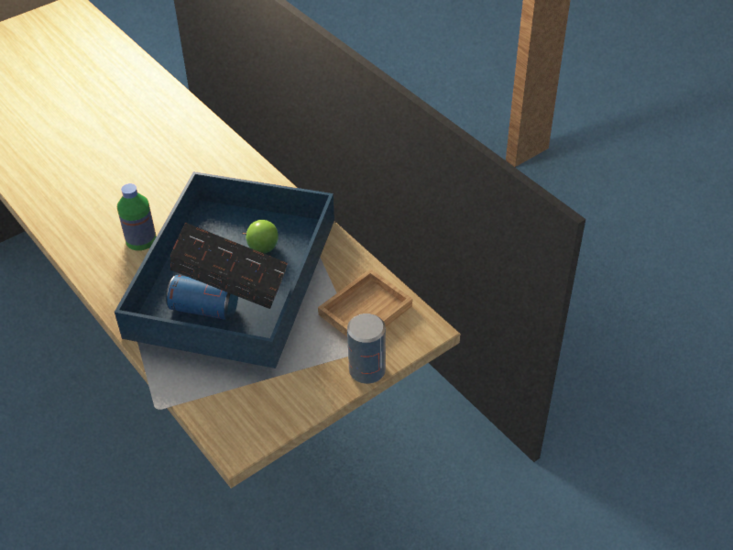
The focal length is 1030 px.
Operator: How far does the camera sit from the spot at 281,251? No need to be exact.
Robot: roughly 2.1 m
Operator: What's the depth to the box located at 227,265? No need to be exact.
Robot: roughly 1.8 m
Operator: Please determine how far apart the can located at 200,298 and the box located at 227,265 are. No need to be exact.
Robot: roughly 0.1 m
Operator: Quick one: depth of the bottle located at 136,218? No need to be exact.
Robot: roughly 2.0 m
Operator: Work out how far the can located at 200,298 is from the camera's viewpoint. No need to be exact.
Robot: roughly 1.9 m
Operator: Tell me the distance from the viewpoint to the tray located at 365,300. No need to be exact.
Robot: roughly 2.0 m
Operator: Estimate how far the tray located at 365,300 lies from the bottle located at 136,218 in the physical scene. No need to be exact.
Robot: roughly 0.5 m
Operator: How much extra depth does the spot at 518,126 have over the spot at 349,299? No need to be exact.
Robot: roughly 1.2 m
